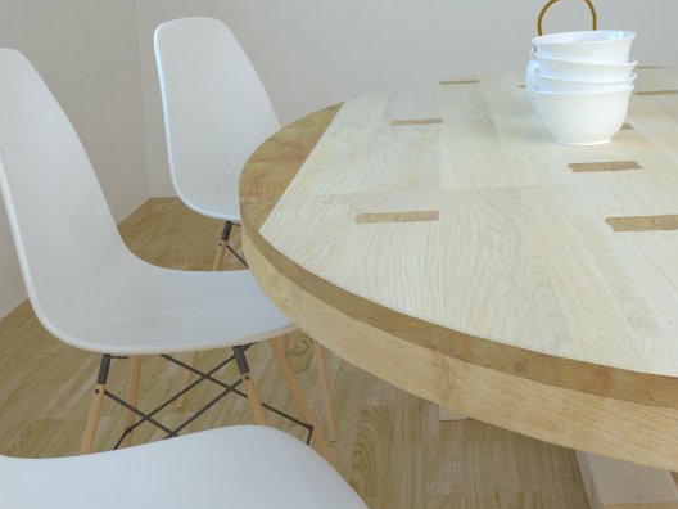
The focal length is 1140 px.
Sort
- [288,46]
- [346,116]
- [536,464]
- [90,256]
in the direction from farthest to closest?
[288,46], [536,464], [346,116], [90,256]

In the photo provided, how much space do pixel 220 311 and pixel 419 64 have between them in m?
3.32

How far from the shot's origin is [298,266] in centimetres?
108

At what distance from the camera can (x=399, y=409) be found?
265 cm

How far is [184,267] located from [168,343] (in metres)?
2.33

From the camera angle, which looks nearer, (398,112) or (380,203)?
(380,203)

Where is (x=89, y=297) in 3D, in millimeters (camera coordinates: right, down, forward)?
(-408, 67, 1917)

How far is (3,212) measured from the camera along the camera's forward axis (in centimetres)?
358

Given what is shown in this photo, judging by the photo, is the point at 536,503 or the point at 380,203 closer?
the point at 380,203

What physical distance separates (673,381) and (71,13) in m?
3.80

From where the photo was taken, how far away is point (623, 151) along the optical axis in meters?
1.56

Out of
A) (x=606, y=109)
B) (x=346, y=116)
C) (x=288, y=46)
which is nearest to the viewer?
(x=606, y=109)

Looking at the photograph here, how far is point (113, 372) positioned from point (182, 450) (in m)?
1.75

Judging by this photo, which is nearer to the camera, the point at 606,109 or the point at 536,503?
the point at 606,109

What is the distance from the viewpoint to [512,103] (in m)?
2.15

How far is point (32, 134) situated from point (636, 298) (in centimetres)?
126

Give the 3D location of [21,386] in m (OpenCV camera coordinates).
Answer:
(-0.80, 0.32, 2.98)

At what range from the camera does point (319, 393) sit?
2781 millimetres

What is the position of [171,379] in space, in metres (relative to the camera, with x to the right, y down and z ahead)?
(-0.42, 0.31, 2.95)

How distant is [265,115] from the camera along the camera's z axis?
113 inches

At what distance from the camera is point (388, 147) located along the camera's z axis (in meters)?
1.72

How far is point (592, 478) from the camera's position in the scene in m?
2.05

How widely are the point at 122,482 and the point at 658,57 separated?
4176 mm
